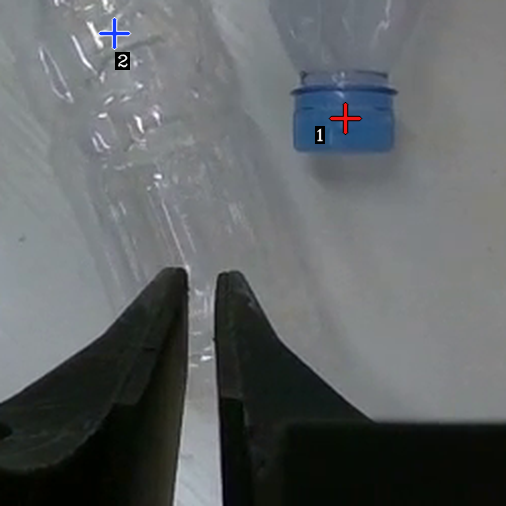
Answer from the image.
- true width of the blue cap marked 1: 0.8 inches
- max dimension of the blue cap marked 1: 1.2 inches
